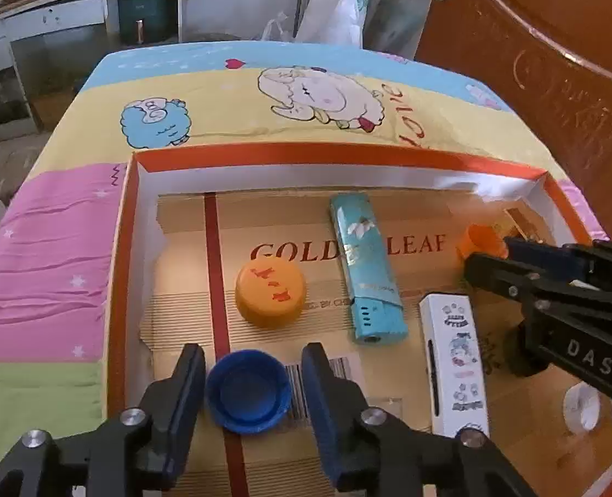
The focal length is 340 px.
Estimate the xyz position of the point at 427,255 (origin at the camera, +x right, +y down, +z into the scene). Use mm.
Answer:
(66, 3, 174)

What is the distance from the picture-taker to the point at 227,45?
325 mm

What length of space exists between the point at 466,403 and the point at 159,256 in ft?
0.489

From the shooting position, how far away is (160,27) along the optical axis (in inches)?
45.79

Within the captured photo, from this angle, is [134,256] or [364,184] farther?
[364,184]

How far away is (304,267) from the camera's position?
154 millimetres

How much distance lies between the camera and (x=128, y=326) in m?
0.107

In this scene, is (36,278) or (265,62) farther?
(265,62)

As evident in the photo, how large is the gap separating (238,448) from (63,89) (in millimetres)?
1820

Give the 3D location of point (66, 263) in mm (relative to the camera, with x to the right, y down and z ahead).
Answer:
(-116, 6, 133)

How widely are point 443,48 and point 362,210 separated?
2.902 feet

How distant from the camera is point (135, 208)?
0.136 metres

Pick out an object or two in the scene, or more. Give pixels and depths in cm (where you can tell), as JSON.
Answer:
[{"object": "white Hello Kitty box", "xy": [456, 366], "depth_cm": 12.5}, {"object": "yellow-orange cap", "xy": [270, 287], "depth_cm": 13.0}, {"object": "blue bottle cap", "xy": [248, 399], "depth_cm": 10.8}, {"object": "white cap", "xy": [582, 406]}, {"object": "teal lighter box", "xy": [364, 267], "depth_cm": 14.6}, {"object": "shallow orange-rimmed cardboard tray", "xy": [329, 154], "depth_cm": 17.1}]

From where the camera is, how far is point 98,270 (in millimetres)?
136

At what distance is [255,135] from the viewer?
0.217 metres

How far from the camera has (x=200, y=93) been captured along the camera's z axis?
9.55 inches

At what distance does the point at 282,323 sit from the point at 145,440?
0.246ft

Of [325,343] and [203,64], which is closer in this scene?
[325,343]
